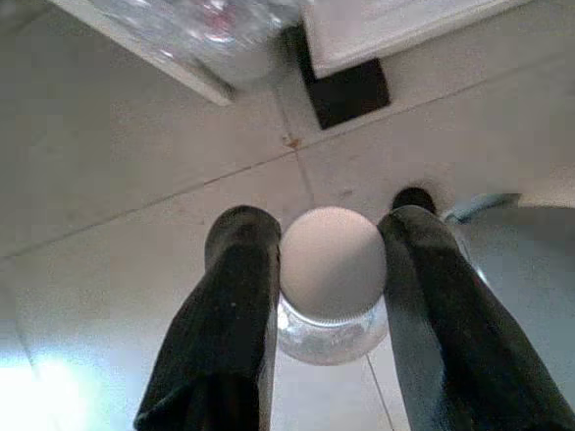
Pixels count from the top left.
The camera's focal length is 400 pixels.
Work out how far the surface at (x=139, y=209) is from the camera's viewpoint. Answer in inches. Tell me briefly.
Maybe 27.2 inches.
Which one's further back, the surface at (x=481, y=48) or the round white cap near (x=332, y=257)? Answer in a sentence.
The surface at (x=481, y=48) sits farther back.
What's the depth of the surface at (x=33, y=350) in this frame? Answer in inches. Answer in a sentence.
I'd estimate 29.8 inches.
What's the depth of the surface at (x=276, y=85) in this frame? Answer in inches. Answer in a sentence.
Its depth is about 24.6 inches.
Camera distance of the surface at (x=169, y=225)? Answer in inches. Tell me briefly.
Roughly 27.0 inches.
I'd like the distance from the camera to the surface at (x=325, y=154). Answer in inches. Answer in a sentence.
It's 24.5 inches away.
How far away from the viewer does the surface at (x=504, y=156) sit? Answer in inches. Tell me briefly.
Close to 22.9 inches.
